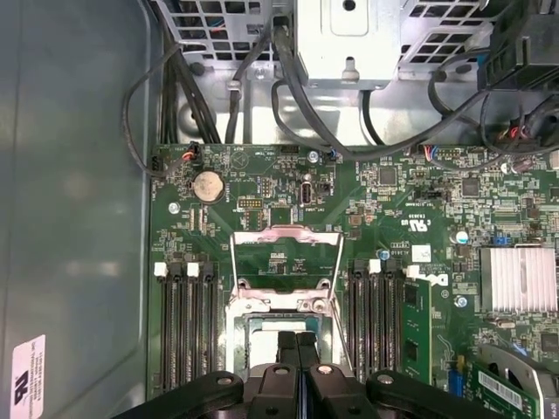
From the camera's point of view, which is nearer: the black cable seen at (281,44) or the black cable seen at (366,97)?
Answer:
black cable seen at (281,44)
